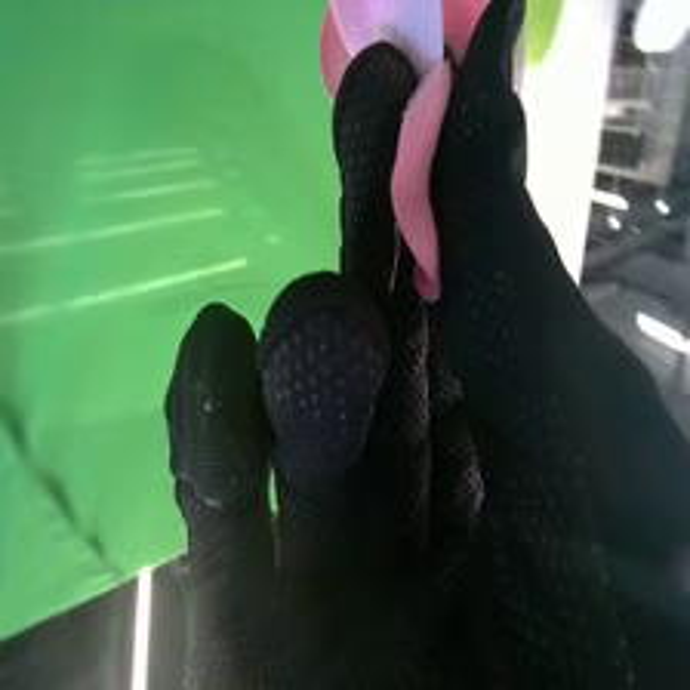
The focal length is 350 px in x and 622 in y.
The spot at pixel (63,583) sits 92.3 centimeters from the camera.
The spot at pixel (167,288) is at a depth of 81.9 centimeters.
A string stretched from the spot at pixel (540,29) to the spot at pixel (63,583) would measure 248.8 centimeters.
Along the camera's viewing axis, the spot at pixel (540,29) is 192.5 centimeters out.
